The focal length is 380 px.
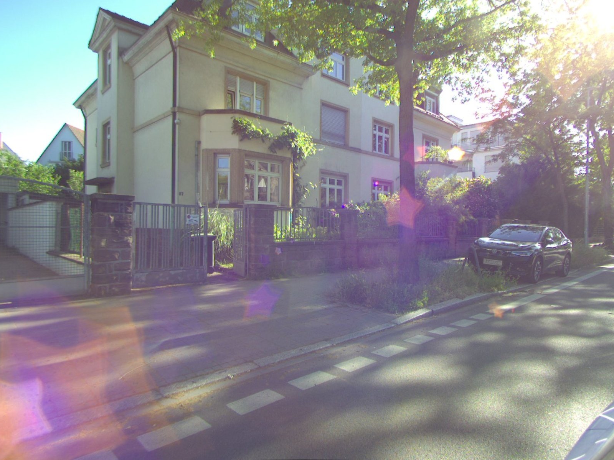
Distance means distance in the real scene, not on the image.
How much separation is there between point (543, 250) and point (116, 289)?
35.9 ft

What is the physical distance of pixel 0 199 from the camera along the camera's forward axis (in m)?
18.8

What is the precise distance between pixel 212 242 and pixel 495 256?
26.2 feet

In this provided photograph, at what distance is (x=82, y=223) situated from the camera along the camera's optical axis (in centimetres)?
836

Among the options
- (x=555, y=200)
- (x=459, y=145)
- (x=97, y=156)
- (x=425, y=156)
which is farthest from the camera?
(x=459, y=145)

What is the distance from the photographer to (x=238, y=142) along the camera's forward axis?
13.3 meters

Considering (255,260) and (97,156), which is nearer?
(255,260)

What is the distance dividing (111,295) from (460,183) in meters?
22.4

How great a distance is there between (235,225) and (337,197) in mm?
9776

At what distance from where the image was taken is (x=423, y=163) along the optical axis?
23.1 m

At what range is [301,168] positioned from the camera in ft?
55.6

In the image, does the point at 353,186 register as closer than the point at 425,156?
Yes

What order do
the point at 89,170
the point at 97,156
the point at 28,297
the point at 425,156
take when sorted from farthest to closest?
1. the point at 425,156
2. the point at 89,170
3. the point at 97,156
4. the point at 28,297

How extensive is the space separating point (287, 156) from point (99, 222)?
8.88 m

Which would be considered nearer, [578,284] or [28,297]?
[28,297]

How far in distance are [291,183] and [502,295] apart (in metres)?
8.97

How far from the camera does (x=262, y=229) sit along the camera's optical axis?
30.7ft

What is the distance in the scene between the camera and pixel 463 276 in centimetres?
967

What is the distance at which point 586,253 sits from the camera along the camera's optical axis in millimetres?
15508

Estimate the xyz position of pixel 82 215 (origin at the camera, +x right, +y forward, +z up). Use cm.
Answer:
(-494, 836, 31)

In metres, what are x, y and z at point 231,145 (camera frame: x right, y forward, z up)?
(-2.63, 13.26, 2.86)

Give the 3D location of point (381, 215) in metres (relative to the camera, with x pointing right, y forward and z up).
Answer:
(2.48, 12.74, 0.46)

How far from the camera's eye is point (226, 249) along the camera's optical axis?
12.0 meters
